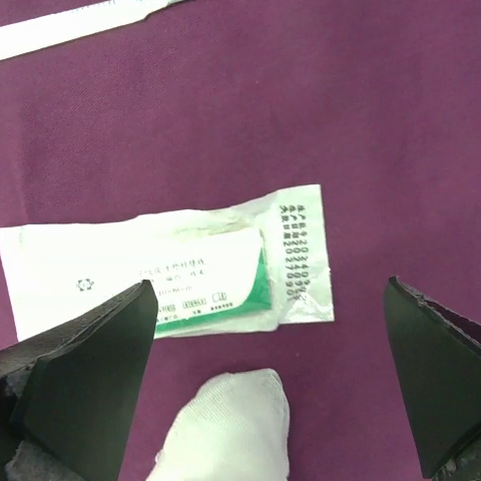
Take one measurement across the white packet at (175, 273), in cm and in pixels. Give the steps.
True size ≈ 12.8 cm
Edges: (10, 297), (327, 252)
Size in the image = sqrt((327 - 10)^2 + (297 - 252)^2) = 320 px
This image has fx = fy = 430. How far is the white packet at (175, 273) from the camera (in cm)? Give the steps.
Distance from the camera = focal length * true size / size in the image = 430 * 12.8 / 320 = 17.2 cm
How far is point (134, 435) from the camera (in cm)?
18.5
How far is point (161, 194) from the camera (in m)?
0.173
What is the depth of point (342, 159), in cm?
18.1
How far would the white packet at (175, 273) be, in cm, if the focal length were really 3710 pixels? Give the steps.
Distance from the camera = focal length * true size / size in the image = 3710 * 12.8 / 320 = 148.4 cm
